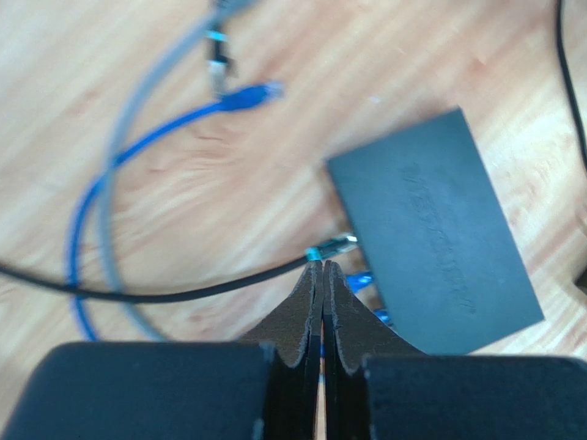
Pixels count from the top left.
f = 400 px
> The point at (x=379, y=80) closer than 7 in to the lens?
no
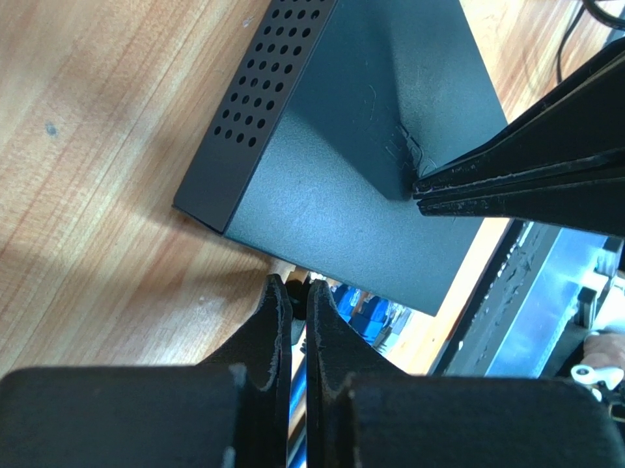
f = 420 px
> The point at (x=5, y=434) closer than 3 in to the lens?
yes
